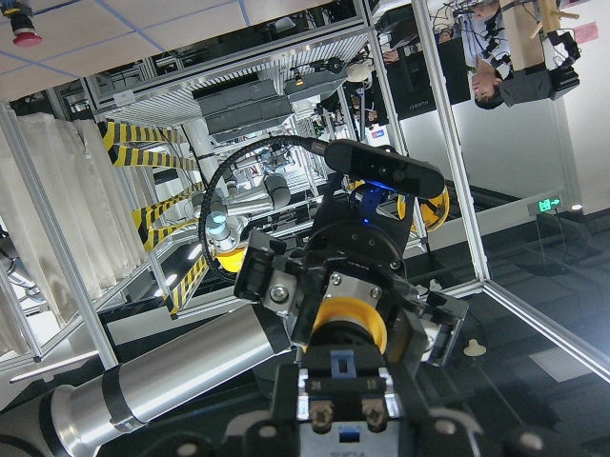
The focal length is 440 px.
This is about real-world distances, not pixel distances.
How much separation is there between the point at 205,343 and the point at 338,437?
0.371m

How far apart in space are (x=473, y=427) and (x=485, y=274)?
1448 millimetres

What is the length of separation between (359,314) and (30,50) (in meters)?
1.017

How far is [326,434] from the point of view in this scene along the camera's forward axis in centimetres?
12.2

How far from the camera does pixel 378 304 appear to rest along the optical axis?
21.4 centimetres

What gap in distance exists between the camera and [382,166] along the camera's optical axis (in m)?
0.297

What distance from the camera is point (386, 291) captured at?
21.6 centimetres

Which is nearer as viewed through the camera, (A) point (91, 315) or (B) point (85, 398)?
(B) point (85, 398)

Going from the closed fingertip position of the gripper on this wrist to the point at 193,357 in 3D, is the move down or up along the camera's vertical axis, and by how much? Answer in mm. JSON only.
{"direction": "down", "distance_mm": 78}

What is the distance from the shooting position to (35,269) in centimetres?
190.8

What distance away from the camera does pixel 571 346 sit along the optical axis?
38.64 inches

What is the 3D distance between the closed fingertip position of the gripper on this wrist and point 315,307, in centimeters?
6.0

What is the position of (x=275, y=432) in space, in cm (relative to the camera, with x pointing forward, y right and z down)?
(11.1, -0.8, 5.2)

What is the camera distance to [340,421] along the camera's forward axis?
126mm

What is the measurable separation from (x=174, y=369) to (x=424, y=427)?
0.398m

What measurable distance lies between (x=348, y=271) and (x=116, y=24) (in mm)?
881

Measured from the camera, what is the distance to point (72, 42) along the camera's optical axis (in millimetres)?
921

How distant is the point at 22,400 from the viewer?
0.462 metres

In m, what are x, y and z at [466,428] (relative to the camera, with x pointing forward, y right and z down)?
(0.112, 0.040, 0.051)

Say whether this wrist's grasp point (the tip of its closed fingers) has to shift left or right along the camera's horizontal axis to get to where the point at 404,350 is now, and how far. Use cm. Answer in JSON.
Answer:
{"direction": "right", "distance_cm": 3.2}

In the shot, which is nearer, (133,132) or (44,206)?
(44,206)

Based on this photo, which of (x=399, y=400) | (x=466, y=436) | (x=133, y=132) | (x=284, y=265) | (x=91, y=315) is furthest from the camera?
(x=133, y=132)

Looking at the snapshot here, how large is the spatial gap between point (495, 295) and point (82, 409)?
1.108 meters

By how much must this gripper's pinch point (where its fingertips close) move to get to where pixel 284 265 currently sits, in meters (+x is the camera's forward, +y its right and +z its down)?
(0.070, -0.025, -0.039)

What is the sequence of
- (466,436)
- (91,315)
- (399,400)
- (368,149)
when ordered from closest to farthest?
(466,436), (399,400), (368,149), (91,315)

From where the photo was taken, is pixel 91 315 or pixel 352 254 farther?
pixel 91 315

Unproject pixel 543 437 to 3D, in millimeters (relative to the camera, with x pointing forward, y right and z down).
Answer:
(103, 55, 49)
